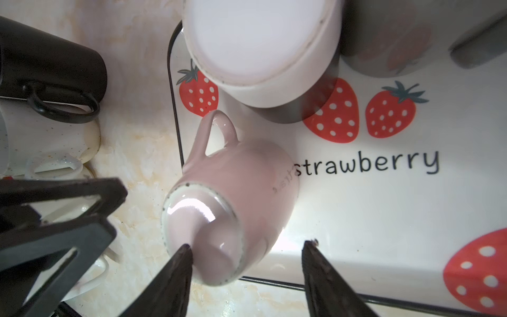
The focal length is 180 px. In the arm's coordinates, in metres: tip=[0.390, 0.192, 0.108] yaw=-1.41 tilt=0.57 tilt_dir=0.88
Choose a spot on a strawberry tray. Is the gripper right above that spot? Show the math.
Strawberry tray: pixel (398, 154)
Where the gripper would land: (244, 252)
Gap right in the image ≈ 0.095 m
Gap up in the image ≈ 0.045 m
Image right, in the arm's axes = (cos(yaw), sin(yaw)) = (cos(-1.41), sin(-1.41)) = (0.160, -0.987)
Image up, in the arm's axes = (-sin(yaw), cos(yaw)) = (0.987, 0.160)
Move = gap right × image right + gap up × image up = 0.095 × (0.160, -0.987) + 0.045 × (0.987, 0.160) = (0.060, -0.087) m
Target = tip + move = (0.390, 0.192) + (0.060, -0.087) = (0.450, 0.105) m
Length of the move = √(0.060² + (-0.087)²) = 0.106 m
Lined up (within 0.02 m)? 0.106 ≥ 0.02, so no
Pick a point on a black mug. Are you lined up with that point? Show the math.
Black mug: pixel (51, 69)
Where the gripper would land: (244, 252)
Gap right in the image ≈ -0.258 m
Gap up in the image ≈ 0.133 m
Image right, in the arm's axes = (cos(yaw), sin(yaw)) = (cos(-1.41), sin(-1.41)) = (0.160, -0.987)
Image up, in the arm's axes = (-sin(yaw), cos(yaw)) = (0.987, 0.160)
Move = gap right × image right + gap up × image up = -0.258 × (0.160, -0.987) + 0.133 × (0.987, 0.160) = (0.090, 0.276) m
Target = tip + move = (0.390, 0.192) + (0.090, 0.276) = (0.480, 0.468) m
Length of the move = √(0.090² + 0.276²) = 0.290 m
Lined up (within 0.02 m)? 0.290 ≥ 0.02, so no
